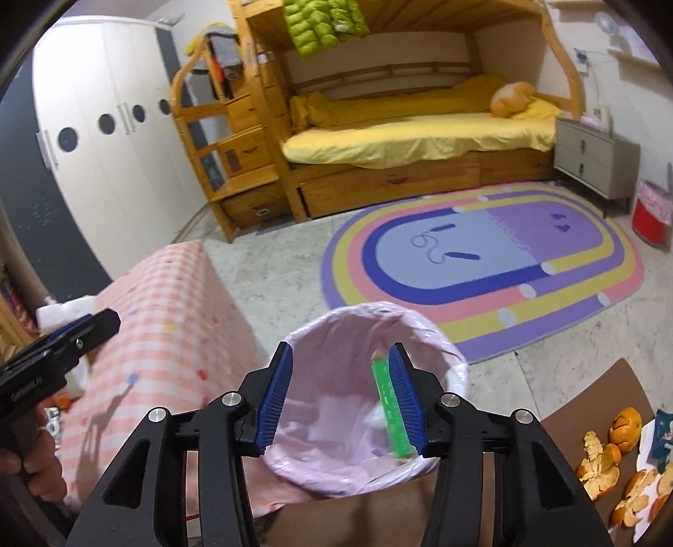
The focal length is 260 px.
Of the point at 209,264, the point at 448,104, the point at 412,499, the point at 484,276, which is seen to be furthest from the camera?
the point at 448,104

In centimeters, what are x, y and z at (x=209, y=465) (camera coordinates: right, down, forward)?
(-3.3, 4.5, 4.8)

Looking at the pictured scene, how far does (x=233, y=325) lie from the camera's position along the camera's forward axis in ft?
1.621

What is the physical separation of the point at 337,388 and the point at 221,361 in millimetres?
218

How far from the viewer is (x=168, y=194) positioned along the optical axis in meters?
1.613

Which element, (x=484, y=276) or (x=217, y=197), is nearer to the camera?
(x=484, y=276)

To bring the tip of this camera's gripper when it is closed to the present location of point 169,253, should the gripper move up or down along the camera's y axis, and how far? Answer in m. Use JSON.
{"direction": "up", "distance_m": 0.101}

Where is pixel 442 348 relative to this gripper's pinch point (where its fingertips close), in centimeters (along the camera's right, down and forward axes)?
(12.9, 4.2, 17.6)

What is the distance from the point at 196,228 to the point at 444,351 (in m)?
2.144

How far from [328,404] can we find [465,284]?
1.819 ft

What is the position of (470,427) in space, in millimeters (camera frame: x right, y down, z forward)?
(39, 42, 62)

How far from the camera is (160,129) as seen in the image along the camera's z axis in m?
1.445

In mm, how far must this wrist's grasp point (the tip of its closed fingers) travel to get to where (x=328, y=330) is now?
274

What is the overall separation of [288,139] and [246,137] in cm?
30.9

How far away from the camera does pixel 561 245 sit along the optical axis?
2.388 ft

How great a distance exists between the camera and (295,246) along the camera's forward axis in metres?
1.164

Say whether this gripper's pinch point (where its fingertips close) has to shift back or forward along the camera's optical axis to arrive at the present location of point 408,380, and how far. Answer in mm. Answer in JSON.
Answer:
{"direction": "back", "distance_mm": 39}

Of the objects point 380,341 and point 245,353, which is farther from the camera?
point 245,353

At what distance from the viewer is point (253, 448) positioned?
6.2 centimetres

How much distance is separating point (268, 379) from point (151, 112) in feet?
7.876

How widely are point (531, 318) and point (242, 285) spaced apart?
1.056m

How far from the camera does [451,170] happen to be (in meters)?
1.132

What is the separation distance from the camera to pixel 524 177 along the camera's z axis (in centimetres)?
111.6

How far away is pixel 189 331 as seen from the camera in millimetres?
296

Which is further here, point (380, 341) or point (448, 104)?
point (448, 104)

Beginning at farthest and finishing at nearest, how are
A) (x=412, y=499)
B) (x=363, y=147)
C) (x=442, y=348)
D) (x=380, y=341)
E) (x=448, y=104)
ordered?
(x=448, y=104) > (x=363, y=147) > (x=380, y=341) > (x=442, y=348) > (x=412, y=499)

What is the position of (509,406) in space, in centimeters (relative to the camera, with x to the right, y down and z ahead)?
(37.2, 26.4, 43.6)
